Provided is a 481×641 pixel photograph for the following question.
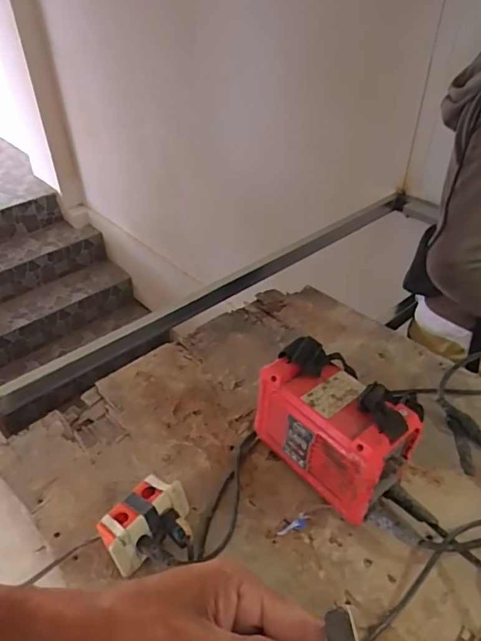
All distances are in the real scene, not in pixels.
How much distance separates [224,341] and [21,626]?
70.3 cm

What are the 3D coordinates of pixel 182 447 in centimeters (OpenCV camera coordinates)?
(-9.3, 20.2, 76.2)

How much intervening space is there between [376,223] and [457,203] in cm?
69.9

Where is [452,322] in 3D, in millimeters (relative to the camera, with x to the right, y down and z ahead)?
(420, 4, 947)

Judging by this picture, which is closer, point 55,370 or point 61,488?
point 61,488

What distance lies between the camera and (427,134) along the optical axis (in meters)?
1.40

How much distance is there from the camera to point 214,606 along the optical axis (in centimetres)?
24.4

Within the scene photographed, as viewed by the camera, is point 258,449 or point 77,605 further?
point 258,449

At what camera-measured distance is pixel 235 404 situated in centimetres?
81.8

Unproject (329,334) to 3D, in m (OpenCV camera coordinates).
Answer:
(0.181, 0.028, 0.968)

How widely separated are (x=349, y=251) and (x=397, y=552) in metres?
0.90

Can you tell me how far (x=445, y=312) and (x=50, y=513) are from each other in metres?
0.79

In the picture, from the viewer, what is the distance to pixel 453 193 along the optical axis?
74.4 cm

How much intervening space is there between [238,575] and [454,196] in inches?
26.65

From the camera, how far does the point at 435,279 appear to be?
0.82 m

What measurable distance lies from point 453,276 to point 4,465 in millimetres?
764

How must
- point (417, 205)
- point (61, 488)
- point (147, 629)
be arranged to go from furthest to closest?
point (417, 205), point (61, 488), point (147, 629)

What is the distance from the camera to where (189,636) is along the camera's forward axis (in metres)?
0.23

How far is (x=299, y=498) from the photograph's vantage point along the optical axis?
0.70 meters

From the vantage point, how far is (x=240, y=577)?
0.25 metres

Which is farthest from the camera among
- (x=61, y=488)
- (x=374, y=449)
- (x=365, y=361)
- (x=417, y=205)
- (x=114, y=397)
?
(x=417, y=205)

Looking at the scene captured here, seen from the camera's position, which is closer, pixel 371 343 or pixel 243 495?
pixel 243 495

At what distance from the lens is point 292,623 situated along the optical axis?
0.24 m
